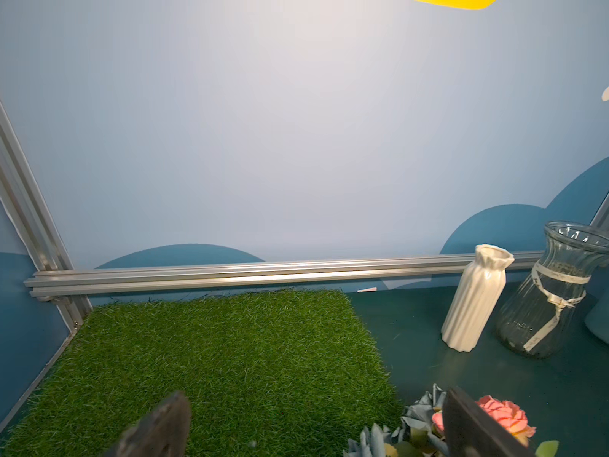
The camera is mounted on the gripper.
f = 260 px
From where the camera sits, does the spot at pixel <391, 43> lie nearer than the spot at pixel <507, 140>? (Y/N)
Y
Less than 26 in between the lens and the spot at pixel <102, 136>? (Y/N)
Y
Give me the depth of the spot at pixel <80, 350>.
15.1 in
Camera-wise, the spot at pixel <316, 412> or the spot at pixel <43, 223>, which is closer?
The spot at pixel <316, 412>
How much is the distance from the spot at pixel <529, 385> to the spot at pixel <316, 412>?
13.5 in
